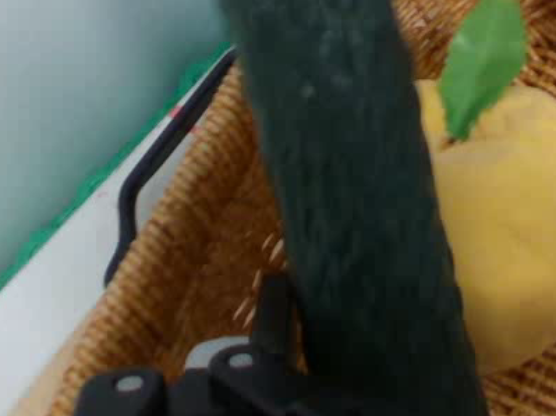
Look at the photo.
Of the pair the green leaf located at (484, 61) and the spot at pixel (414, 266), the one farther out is the green leaf located at (484, 61).
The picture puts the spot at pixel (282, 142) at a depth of 15 centimeters.
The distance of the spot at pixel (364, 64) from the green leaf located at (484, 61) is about 7 centimeters.
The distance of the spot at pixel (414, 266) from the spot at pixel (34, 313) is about 18 centimeters.
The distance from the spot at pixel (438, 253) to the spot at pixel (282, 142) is 4 centimeters.
